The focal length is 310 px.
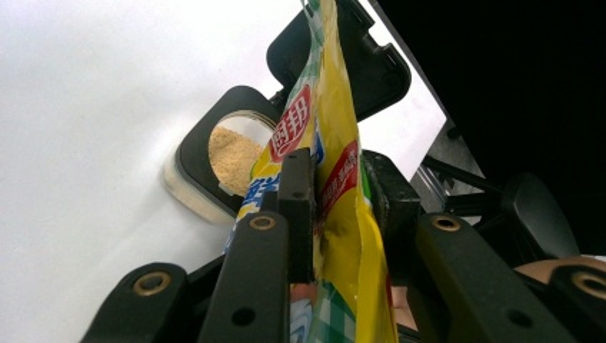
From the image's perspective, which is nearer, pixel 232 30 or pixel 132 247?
pixel 132 247

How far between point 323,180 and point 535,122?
1.318 meters

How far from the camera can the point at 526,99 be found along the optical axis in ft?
3.527

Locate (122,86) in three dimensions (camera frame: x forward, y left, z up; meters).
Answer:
(0.236, 0.138, 0.065)

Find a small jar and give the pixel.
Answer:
(230,155)

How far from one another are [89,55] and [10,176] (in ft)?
0.324

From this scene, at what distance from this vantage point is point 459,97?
1.243 meters

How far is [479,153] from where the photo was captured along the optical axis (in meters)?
1.360

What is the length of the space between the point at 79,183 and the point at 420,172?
1397 mm

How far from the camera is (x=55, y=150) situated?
0.208m

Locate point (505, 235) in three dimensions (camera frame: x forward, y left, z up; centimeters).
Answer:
(37.2, -24.4, -7.7)

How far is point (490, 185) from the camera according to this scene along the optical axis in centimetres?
130.2

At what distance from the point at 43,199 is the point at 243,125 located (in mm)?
155

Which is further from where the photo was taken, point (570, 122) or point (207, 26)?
point (570, 122)

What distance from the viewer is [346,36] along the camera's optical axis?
16.4 cm

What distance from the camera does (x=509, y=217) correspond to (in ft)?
1.171

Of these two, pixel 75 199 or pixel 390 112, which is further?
pixel 390 112

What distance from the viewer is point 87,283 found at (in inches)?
8.12
